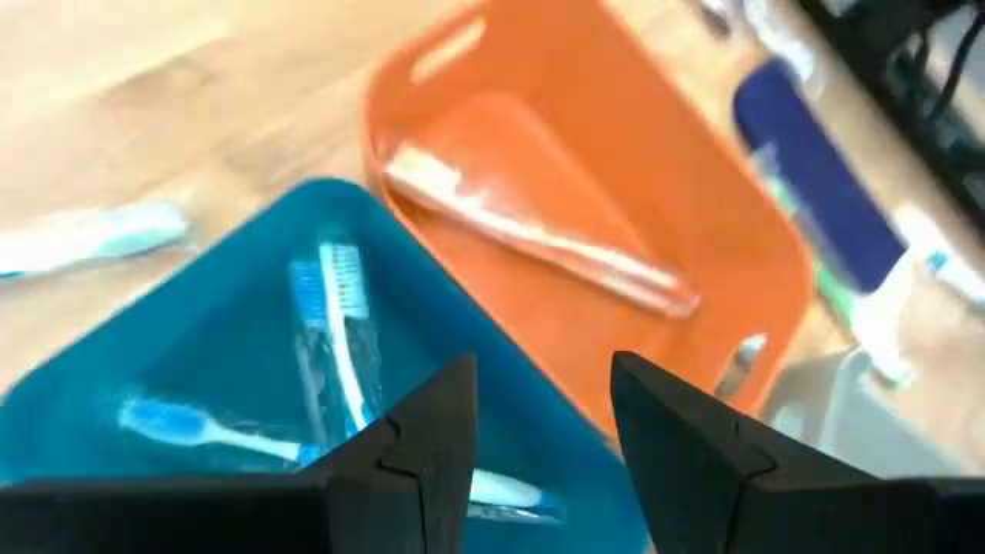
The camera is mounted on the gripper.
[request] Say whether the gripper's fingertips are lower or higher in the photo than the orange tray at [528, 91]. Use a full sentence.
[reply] In the photo, the gripper's fingertips appear lower than the orange tray at [528, 91].
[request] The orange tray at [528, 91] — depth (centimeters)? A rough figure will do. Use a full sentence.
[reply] Looking through the camera, the orange tray is about 27 cm away.
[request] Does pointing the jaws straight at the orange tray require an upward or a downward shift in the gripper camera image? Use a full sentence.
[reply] In the camera picture, the vertical way to aim at the orange tray is up.
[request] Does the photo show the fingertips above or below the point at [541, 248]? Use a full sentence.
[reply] In the photo, the fingertips are below the point at [541, 248].
